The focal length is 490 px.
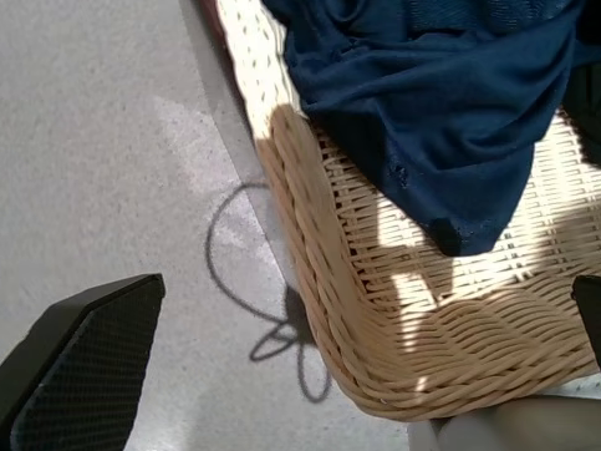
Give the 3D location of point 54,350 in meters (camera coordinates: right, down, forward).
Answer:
(-0.038, 0.019, 0.075)

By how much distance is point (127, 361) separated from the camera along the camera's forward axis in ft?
0.310

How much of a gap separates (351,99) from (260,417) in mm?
505

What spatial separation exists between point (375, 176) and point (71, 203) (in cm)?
50.9

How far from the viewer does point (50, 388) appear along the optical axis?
0.070m

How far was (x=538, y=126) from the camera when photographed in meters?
0.228

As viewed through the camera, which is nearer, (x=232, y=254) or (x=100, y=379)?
(x=100, y=379)

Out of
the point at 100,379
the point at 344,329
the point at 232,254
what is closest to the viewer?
the point at 100,379

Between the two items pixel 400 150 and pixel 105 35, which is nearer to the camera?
pixel 400 150

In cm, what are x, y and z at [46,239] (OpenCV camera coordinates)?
(-32.5, 1.9, 63.2)

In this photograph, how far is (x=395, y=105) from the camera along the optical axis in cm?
21.8

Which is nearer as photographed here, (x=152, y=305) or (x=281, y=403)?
(x=152, y=305)

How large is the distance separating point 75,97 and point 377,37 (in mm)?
526

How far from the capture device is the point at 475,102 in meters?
0.215

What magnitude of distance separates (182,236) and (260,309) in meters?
0.135

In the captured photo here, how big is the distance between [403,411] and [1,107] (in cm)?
65.0

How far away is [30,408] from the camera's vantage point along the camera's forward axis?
65 millimetres

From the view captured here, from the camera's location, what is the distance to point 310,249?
0.191m

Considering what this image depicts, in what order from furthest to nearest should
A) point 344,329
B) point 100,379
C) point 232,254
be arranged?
point 232,254
point 344,329
point 100,379

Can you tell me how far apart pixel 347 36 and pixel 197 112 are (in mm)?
427

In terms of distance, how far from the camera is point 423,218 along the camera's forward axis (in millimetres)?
240

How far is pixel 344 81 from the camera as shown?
217 mm

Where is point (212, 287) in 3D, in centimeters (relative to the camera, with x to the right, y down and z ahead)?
(-11.1, 7.8, 61.7)
